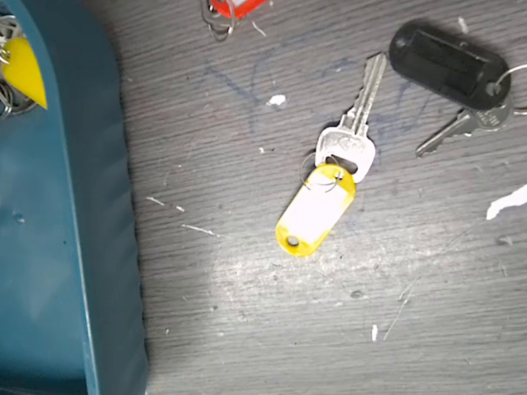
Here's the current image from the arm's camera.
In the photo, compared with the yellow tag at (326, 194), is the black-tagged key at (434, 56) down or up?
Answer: up
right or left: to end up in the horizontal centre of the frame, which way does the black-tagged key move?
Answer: left
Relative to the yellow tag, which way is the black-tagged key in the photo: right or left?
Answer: right
